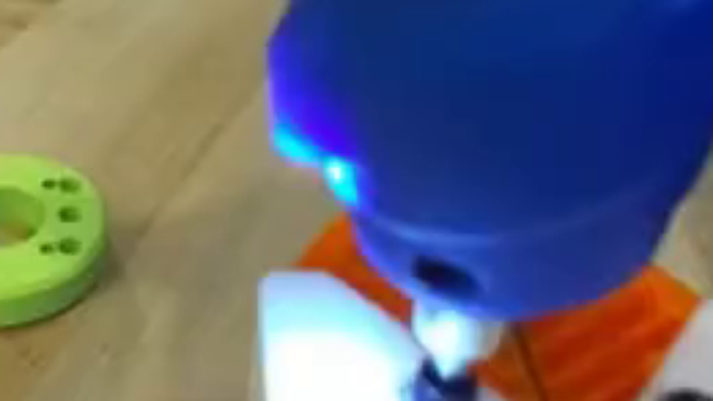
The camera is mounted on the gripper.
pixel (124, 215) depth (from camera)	42.6 centimeters
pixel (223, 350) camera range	37.7 centimeters
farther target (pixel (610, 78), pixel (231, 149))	Pixel (231, 149)
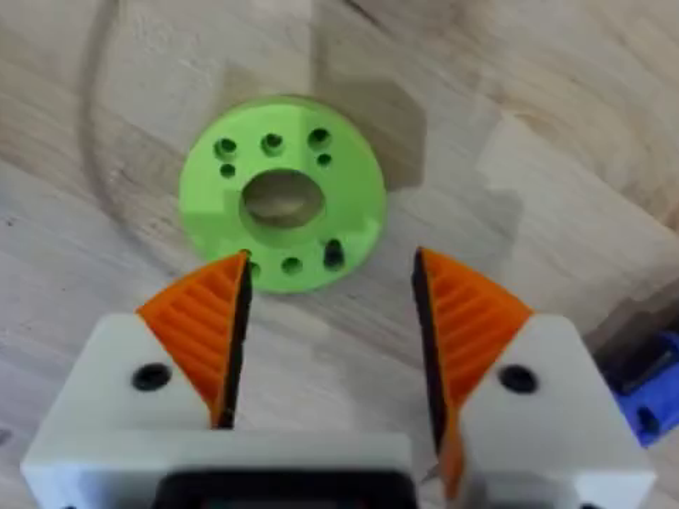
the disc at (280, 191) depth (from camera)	23.6 centimeters
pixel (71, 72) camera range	20.8 centimeters
